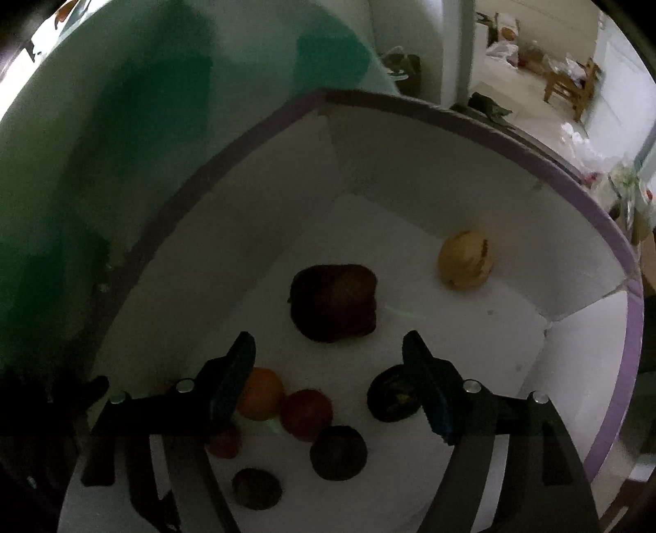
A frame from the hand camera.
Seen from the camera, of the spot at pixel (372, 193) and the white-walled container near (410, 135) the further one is the spot at pixel (372, 193).
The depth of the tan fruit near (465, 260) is 159 millimetres.
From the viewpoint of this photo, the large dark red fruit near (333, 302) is 151 millimetres away.
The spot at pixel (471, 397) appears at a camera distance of 65 millimetres.
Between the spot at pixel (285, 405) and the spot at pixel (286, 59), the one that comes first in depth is the spot at pixel (286, 59).
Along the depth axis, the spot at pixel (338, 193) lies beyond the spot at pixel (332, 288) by 78 millimetres.
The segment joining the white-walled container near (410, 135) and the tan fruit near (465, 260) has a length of 95 millimetres.
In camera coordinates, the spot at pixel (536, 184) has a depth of 107 millimetres.
